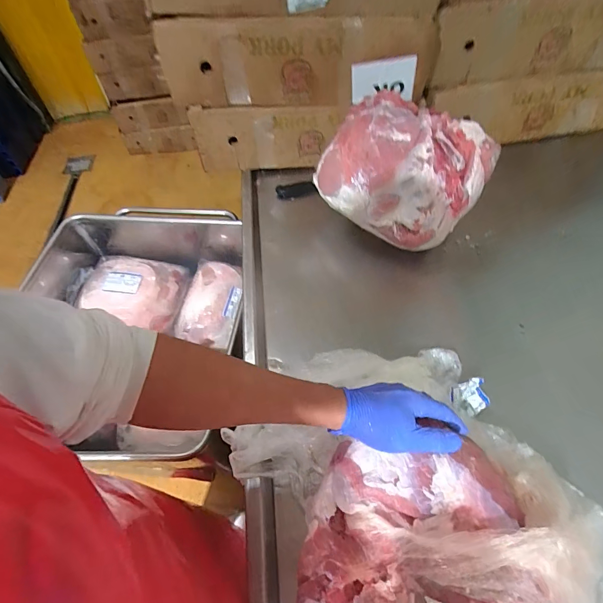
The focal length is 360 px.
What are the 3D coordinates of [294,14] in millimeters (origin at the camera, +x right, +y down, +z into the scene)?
(-13, -557, 697)

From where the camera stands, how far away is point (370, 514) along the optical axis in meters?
0.371

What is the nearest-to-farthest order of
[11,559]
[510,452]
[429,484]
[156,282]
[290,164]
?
1. [11,559]
2. [429,484]
3. [510,452]
4. [290,164]
5. [156,282]

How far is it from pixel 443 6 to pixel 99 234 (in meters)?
1.126

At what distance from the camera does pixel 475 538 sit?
35.1cm

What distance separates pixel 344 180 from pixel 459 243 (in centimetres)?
29.8

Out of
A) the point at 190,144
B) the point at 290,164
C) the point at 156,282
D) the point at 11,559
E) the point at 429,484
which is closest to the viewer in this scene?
the point at 11,559

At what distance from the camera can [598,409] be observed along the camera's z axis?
747 millimetres

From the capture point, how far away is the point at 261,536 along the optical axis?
0.532 metres

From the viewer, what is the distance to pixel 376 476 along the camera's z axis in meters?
0.394

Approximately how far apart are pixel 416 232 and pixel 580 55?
23.55 inches

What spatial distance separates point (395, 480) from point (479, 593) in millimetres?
120

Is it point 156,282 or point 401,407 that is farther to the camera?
point 156,282

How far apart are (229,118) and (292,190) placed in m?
0.219

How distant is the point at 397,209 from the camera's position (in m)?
0.705

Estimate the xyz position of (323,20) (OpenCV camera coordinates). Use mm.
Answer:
(44, -550, 704)

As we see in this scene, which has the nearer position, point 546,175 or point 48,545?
point 48,545

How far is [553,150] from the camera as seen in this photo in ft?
3.258

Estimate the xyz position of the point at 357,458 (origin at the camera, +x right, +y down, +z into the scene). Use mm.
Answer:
(64, 179, 410)

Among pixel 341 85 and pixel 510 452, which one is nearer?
pixel 510 452

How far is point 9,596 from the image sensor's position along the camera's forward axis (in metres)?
0.151

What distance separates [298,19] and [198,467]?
3.471ft

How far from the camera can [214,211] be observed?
1143 mm
